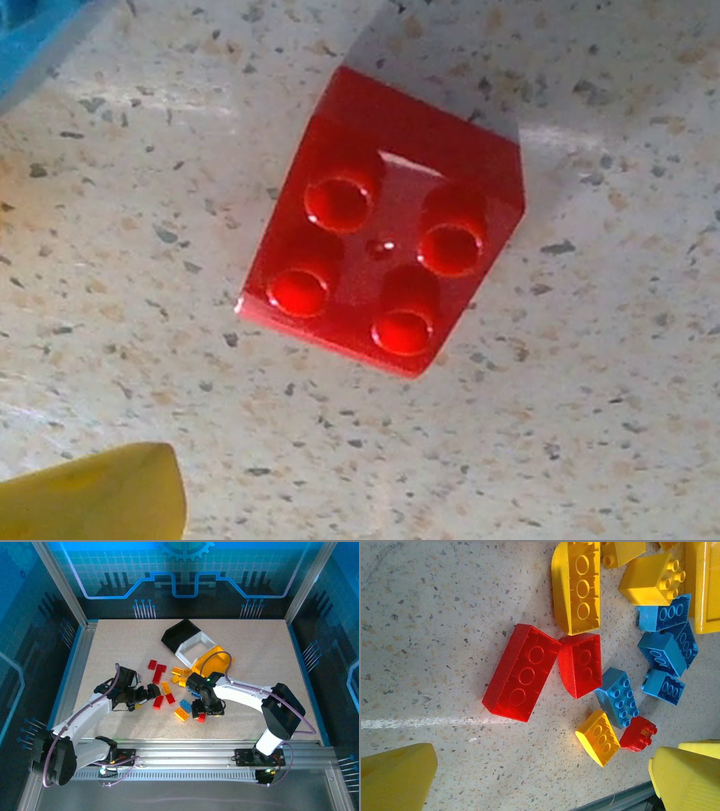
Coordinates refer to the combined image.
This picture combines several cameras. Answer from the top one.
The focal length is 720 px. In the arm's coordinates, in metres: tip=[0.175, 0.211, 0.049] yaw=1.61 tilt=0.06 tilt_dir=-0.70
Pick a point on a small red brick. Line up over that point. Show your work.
Small red brick: at (383, 222)
Where the gripper would land: (467, 291)
Gap right in the image ~ -0.012 m
Gap up in the image ~ 0.025 m
Image right, in the arm's axes = (cos(yaw), sin(yaw)) = (cos(1.61), sin(1.61)) = (-0.039, 0.999)
Image up, in the arm's axes = (-sin(yaw), cos(yaw)) = (-0.999, -0.039)
Move = gap right * image right + gap up * image up = -0.012 * (-0.039, 0.999) + 0.025 * (-0.999, -0.039) = (-0.025, -0.013) m
Goal = tip + move = (0.175, 0.211) + (-0.025, -0.013) = (0.150, 0.198) m
Length of the move = sqrt((-0.025)**2 + (-0.013)**2) = 0.028 m
Lined up before the move (within 0.02 m)? 0.028 >= 0.02, so no
